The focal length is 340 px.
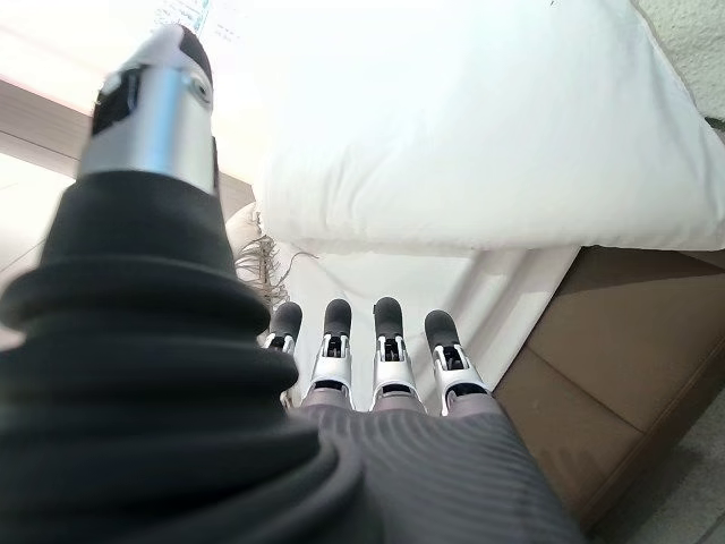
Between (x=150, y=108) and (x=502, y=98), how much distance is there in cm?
45.4

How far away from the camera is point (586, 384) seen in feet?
1.513

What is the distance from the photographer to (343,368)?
138 mm

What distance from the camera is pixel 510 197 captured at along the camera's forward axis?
0.398 metres

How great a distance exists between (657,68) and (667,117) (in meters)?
0.054

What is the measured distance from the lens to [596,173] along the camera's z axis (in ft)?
1.146

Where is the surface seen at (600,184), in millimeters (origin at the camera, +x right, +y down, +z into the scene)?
(282, -96, 348)

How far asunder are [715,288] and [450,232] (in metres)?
0.296

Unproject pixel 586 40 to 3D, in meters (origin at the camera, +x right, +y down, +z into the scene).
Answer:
(0.273, -0.252, 0.353)

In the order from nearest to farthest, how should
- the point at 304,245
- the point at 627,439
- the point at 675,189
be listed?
the point at 675,189
the point at 627,439
the point at 304,245

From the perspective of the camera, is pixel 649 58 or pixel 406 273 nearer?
pixel 649 58

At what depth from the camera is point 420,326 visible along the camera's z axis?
1.750 ft

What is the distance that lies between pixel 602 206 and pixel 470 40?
275 millimetres

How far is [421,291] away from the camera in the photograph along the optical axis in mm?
543

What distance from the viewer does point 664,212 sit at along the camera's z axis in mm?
326

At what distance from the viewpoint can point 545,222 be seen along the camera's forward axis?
381 millimetres

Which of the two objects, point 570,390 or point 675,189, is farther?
point 570,390

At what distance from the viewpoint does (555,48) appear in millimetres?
369

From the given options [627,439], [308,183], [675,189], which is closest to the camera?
[675,189]

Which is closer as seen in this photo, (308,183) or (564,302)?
(564,302)

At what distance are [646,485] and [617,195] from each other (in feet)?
1.583

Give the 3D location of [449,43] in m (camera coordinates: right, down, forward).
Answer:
(0.166, -0.326, 0.471)

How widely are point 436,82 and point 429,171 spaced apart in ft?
0.426
